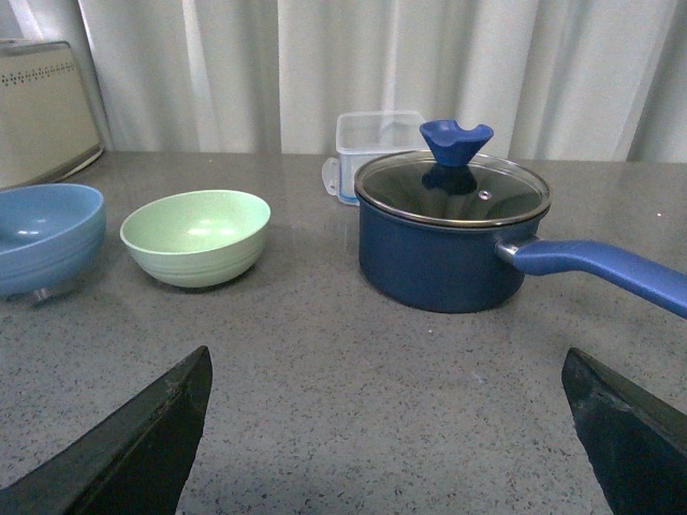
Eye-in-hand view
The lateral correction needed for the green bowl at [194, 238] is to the left.
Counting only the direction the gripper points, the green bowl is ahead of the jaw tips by 0.33 metres.
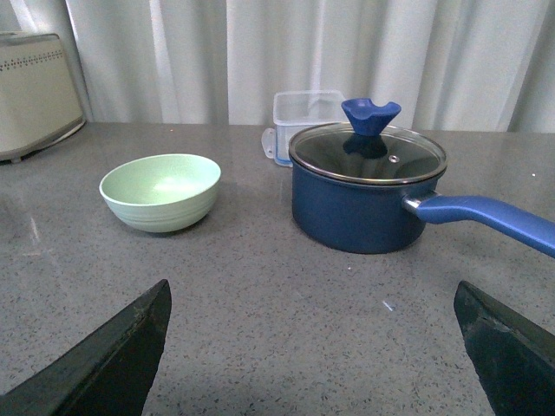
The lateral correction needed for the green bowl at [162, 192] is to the left.
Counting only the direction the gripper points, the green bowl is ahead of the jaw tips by 0.33 metres.
